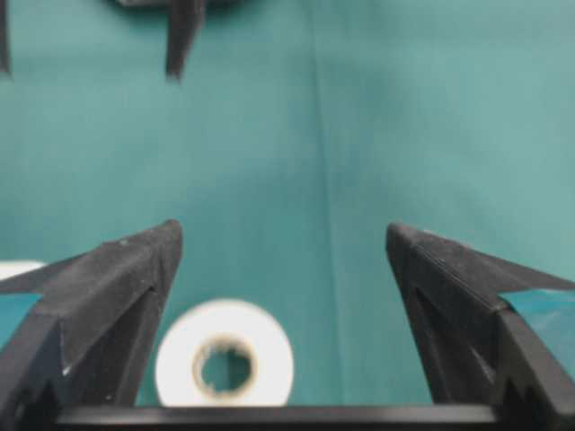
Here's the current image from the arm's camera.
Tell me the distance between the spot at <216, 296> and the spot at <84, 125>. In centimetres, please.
That's roughly 15.6 centimetres.
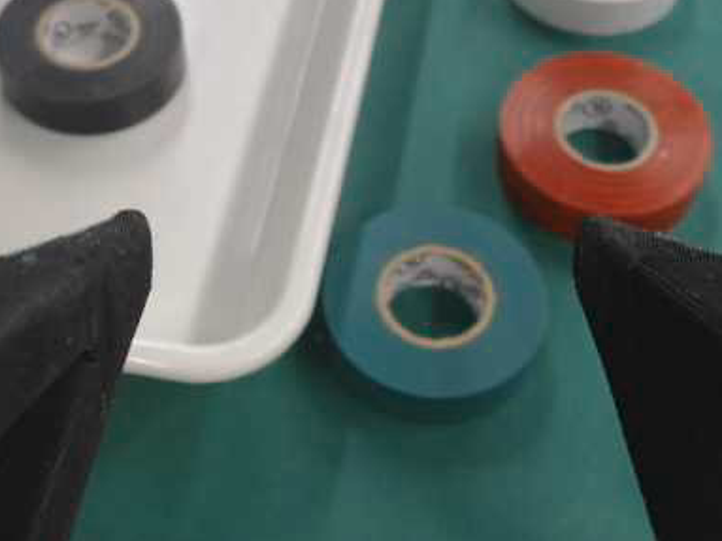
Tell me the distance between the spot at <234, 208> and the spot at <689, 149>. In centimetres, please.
That's roughly 15.6 centimetres.
